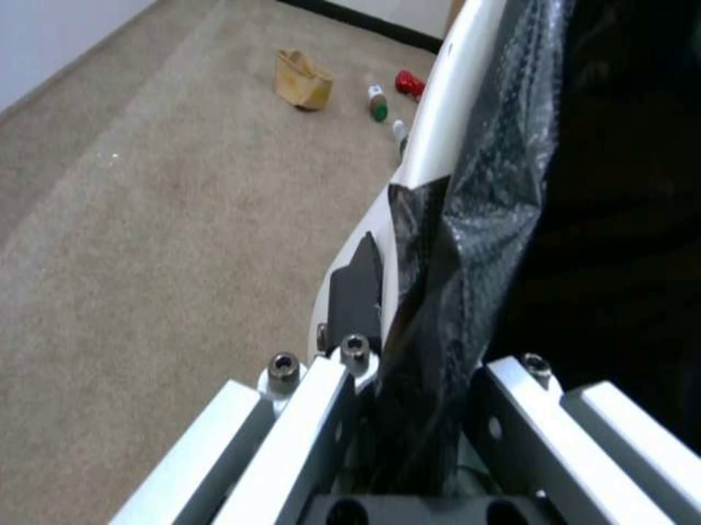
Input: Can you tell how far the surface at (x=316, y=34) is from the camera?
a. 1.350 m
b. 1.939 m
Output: a. 1.350 m
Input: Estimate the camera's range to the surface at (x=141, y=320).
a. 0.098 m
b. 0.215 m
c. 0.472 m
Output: c. 0.472 m
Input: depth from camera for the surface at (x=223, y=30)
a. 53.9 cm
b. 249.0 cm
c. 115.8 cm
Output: c. 115.8 cm
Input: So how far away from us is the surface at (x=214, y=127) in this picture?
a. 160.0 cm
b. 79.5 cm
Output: b. 79.5 cm
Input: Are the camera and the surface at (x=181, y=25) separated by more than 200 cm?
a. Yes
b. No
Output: b. No
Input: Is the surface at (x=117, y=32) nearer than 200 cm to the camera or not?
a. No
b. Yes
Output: b. Yes
